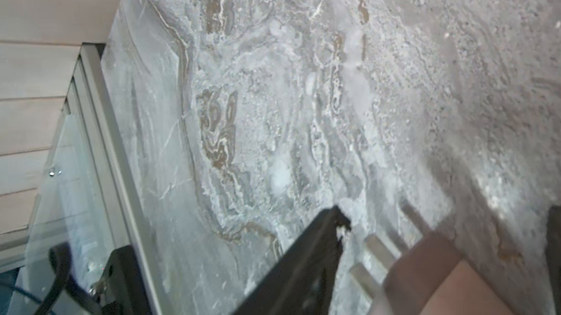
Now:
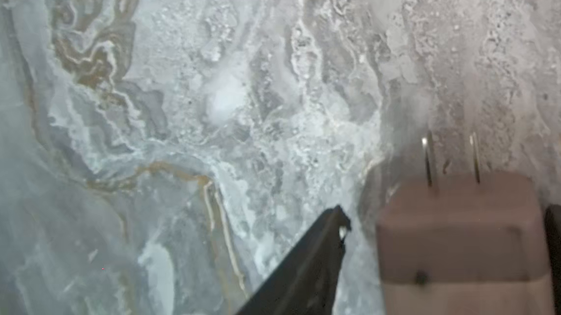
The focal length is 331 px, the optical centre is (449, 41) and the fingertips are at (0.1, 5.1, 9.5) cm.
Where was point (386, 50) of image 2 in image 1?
[365, 141]
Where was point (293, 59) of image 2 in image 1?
[312, 149]
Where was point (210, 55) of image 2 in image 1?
[270, 146]
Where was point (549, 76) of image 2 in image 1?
[478, 162]
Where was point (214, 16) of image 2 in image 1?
[271, 119]
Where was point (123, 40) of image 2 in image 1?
[230, 137]
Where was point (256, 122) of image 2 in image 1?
[296, 196]
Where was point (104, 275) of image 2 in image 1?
[229, 300]
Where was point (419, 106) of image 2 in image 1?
[389, 186]
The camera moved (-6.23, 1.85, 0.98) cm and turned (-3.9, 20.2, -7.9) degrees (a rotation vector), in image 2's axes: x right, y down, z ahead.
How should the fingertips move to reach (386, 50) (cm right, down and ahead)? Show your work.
In image 1: (365, 141)
Lens distortion: small
Without the rotation = (365, 141) rotated by (3.9, -20.2, 7.9) degrees = (211, 109)
Parallax in x = 211 - 386 = -175 px
Pixels from centre = 211 - 449 = -238 px
Depth = (focal length × move right - pixels from centre × move ahead) / parallax = (331 × (-6.23) - (-238) × 0.98) / (-175) = (-2062.13 - (-233.24)) / (-175) = -1828.89 / (-175) = 10.5 cm
Right of the camera = (x - centre x) × depth / focal length = (386 - 449) × 10.5 / 331 = -2.0 cm
Down from the camera = (y - centre y) × depth / focal length = (50 - 41) × 10.5 / 331 = 0.3 cm
Offset = (right, down, depth) - fingertips = (-2.0, 0.3, 10.5) - (0.1, 5.1, 9.5) = (-2.1, -4.8, 1.0) cm
Would closing now pinch that exact spot? no
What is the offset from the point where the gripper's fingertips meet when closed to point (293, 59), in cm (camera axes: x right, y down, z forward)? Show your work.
In image 1: (312, 149)
Lens distortion: small
Without the rotation = (312, 149) rotated by (3.9, -20.2, 7.9) degrees = (132, 115)
Parallax in x = 132 - 293 = -161 px
Pixels from centre = 132 - 449 = -317 px
Depth = (focal length × move right - pixels from centre × move ahead) / parallax = (331 × (-6.23) - (-317) × 0.98) / (-161) = (-2062.13 - (-310.66)) / (-161) = -1751.47 / (-161) = 10.9 cm
Right of the camera = (x - centre x) × depth / focal length = (293 - 449) × 10.9 / 331 = -5.1 cm
Down from the camera = (y - centre y) × depth / focal length = (59 - 41) × 10.9 / 331 = 0.6 cm
Offset = (right, down, depth) - fingertips = (-5.1, 0.6, 10.9) - (0.1, 5.1, 9.5) = (-5.2, -4.5, 1.4) cm
Would closing now pinch that exact spot? no
